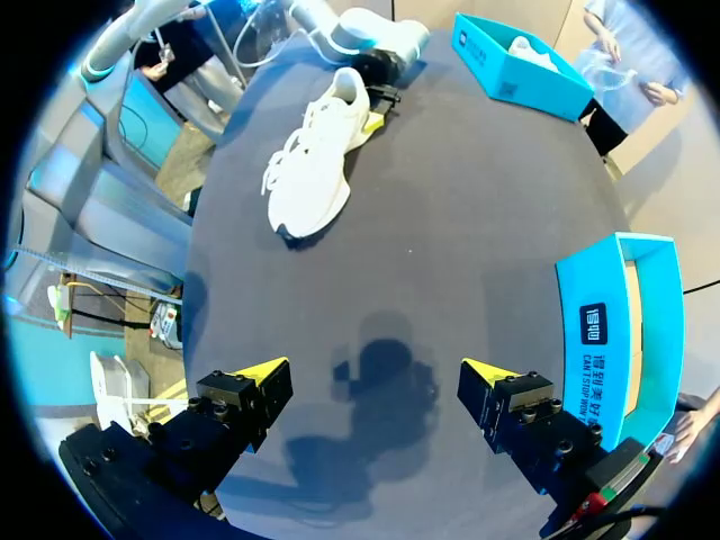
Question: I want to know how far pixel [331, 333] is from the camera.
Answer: 30.3 cm

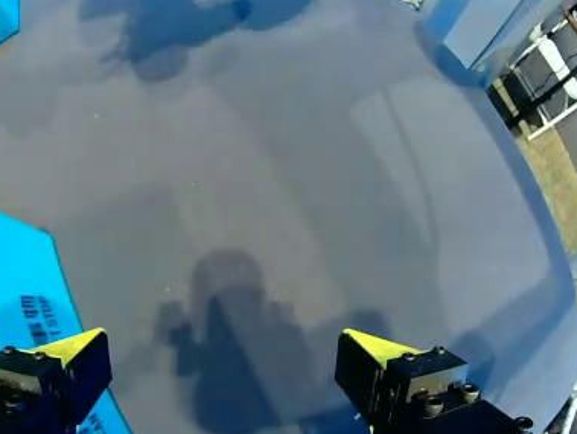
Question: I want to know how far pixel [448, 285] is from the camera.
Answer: 33.5 cm

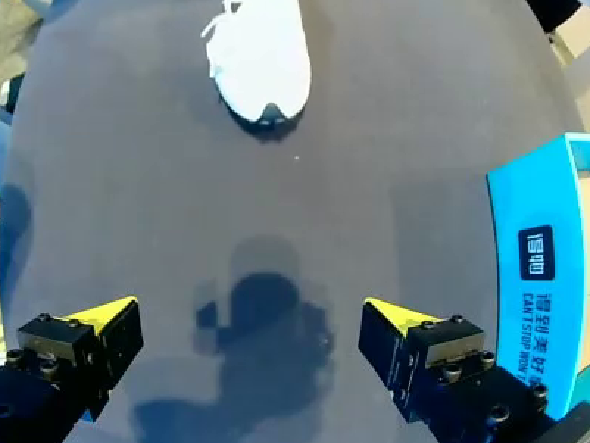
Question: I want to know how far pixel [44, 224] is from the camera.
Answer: 28.4 cm

